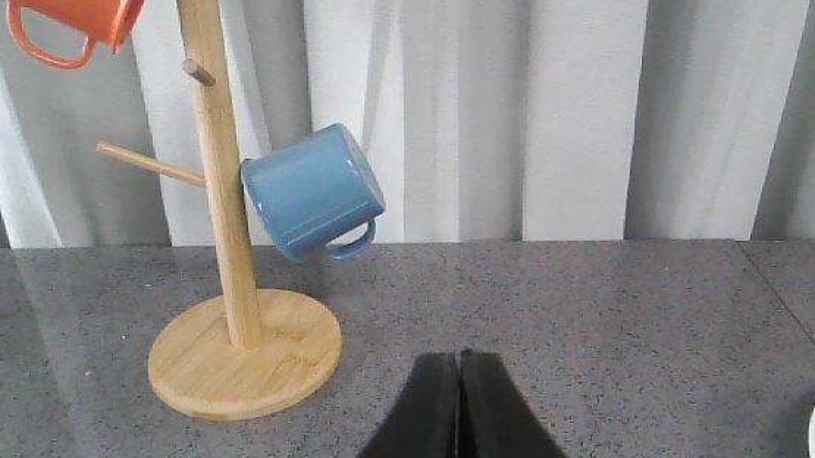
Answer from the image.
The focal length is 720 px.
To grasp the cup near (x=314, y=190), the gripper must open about seven centimetres.
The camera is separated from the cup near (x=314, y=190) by forty-four centimetres.
